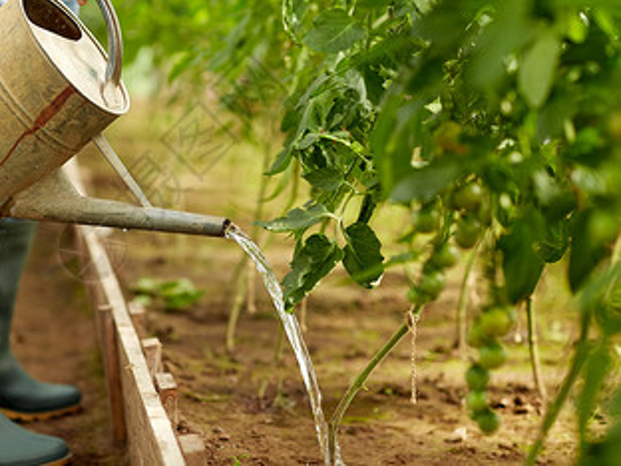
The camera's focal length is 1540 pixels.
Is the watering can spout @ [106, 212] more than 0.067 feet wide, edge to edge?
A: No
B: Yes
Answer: B
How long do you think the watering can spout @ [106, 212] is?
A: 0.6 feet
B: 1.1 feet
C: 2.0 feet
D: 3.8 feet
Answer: B
